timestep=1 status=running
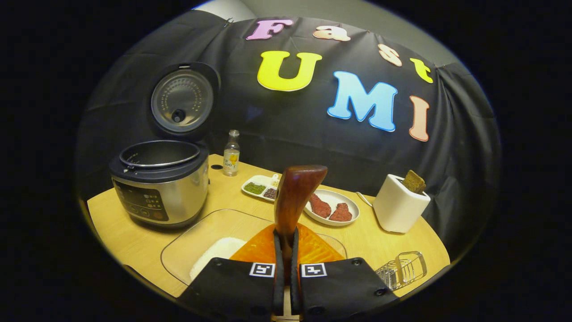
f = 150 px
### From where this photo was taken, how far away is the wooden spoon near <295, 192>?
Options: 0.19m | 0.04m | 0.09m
0.09m

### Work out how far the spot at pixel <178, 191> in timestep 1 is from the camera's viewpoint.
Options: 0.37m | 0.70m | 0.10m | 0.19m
0.19m

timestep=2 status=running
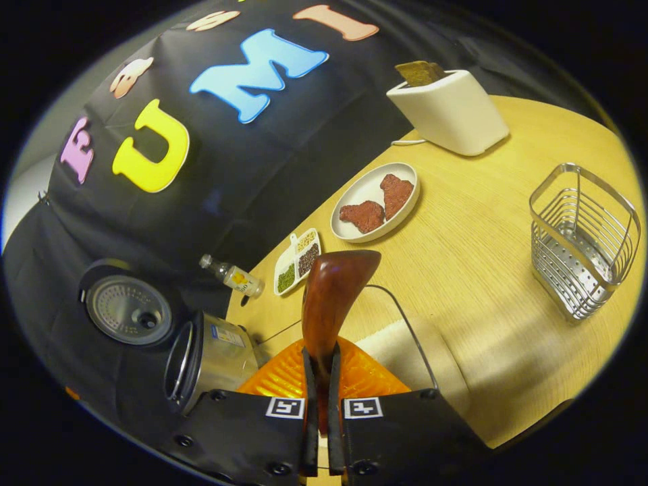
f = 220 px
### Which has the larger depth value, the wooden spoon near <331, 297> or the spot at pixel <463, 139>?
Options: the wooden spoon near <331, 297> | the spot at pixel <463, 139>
the spot at pixel <463, 139>

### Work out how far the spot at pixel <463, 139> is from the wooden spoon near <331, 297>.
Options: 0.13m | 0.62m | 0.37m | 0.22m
0.37m

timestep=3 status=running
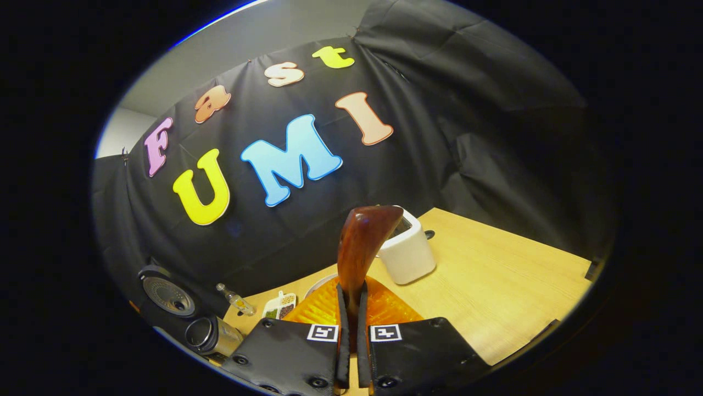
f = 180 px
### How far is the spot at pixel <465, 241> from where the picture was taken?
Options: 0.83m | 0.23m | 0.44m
0.44m

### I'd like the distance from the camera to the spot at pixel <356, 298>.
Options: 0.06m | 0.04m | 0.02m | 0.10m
0.10m

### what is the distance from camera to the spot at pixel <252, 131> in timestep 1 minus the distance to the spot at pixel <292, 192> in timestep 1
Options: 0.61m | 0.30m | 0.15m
0.61m

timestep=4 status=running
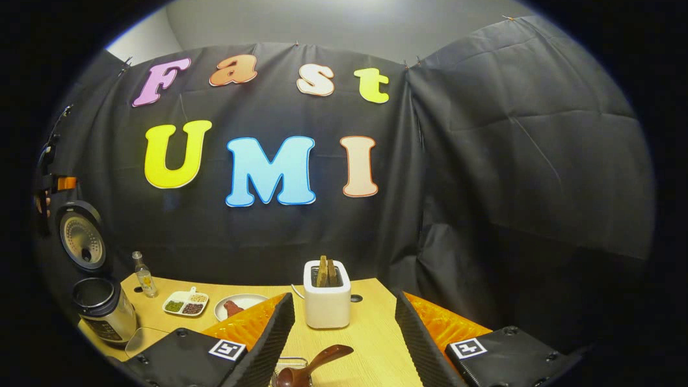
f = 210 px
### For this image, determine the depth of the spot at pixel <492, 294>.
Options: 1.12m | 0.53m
0.53m

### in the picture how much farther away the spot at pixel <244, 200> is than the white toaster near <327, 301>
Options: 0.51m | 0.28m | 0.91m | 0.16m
0.28m

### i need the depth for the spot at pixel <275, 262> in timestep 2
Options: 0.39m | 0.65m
0.65m

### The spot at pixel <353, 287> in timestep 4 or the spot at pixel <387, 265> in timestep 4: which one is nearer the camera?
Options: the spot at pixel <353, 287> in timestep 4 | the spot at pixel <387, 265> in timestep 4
the spot at pixel <353, 287> in timestep 4

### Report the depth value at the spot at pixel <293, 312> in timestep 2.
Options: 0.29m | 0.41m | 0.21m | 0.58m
0.41m

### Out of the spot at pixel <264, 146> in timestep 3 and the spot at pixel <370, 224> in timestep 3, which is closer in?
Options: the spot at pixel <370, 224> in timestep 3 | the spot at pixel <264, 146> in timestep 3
the spot at pixel <370, 224> in timestep 3

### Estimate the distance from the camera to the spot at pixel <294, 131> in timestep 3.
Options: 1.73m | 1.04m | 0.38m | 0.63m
0.63m

